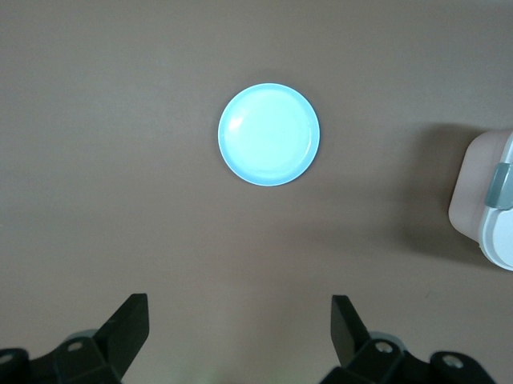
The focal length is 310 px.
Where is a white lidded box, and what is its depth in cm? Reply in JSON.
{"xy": [488, 199], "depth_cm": 44.5}
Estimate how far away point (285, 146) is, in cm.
58.2
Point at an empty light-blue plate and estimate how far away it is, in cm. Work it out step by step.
Position in the image: (268, 134)
Endpoints: (269, 83), (269, 186)
Size in the image = 186 - 83 = 103 px
Actual size ≈ 18.6 cm
Distance = focal length · actual size / size in the image = 310 · 18.6 / 103 = 56.0 cm
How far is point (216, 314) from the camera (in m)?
0.646
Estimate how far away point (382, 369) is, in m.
0.094
